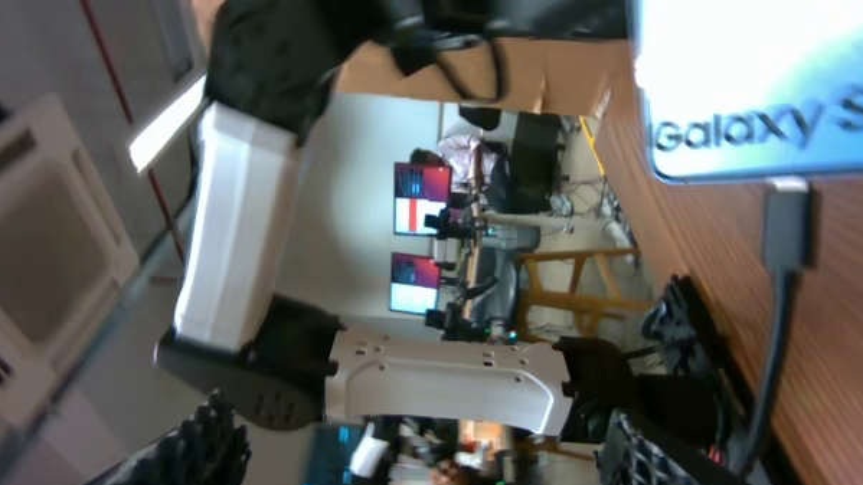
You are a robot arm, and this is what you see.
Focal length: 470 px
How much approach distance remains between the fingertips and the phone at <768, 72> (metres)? approximately 0.052 metres
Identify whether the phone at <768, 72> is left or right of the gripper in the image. right
